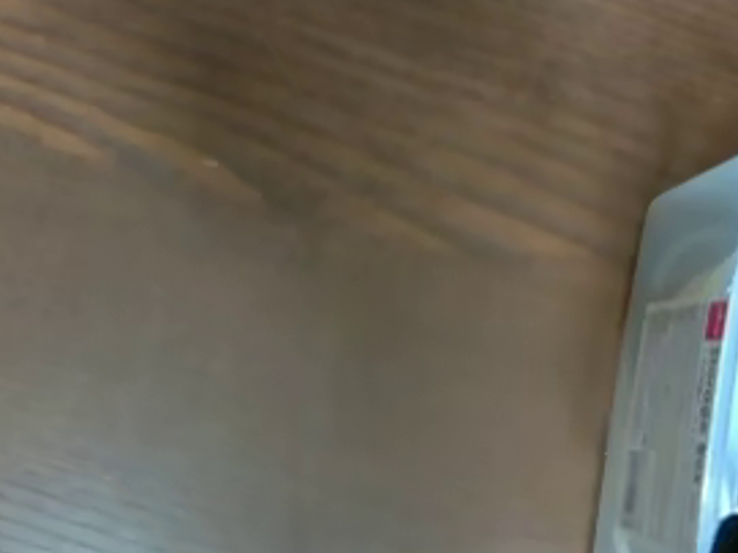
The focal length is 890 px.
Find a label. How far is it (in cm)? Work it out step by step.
Location: (682, 325)
Edge pixels: (653, 541), (685, 303)
Apparent size = sqrt((685 - 653)^2 + (541 - 303)^2) = 240 px
Physical size: about 7.7 cm
Distance = focal length * physical size / apparent size = 890 * 7.7 / 240 = 28.6 cm
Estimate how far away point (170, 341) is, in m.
0.327
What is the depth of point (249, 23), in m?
0.343
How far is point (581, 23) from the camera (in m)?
0.353
